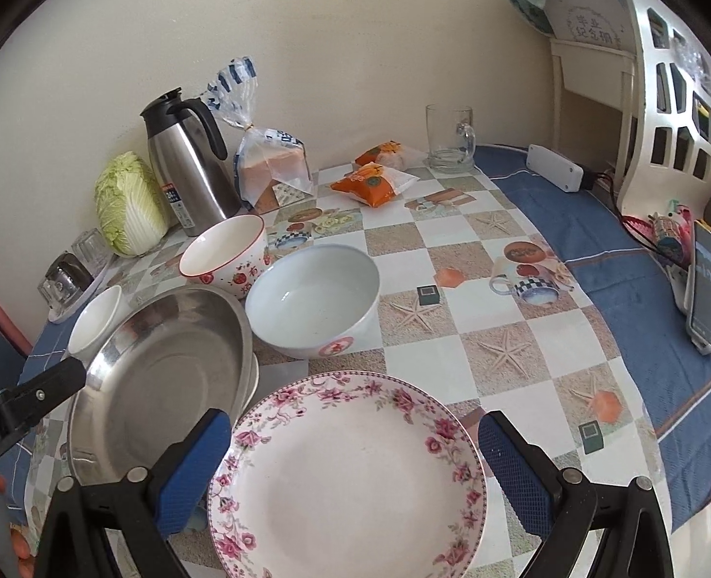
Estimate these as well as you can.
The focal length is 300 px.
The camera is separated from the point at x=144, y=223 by 45.8 centimeters.
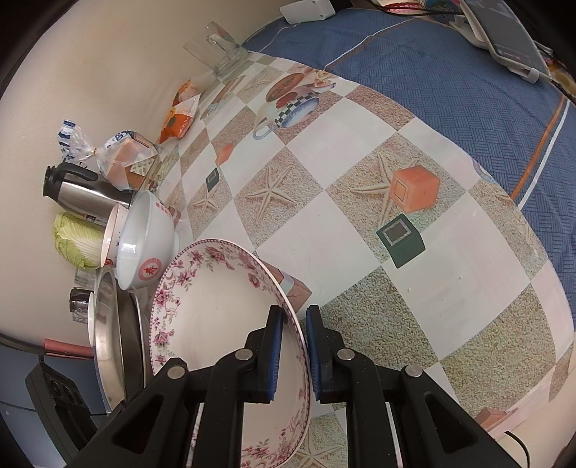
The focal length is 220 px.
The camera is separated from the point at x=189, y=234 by 22.3 centimeters.
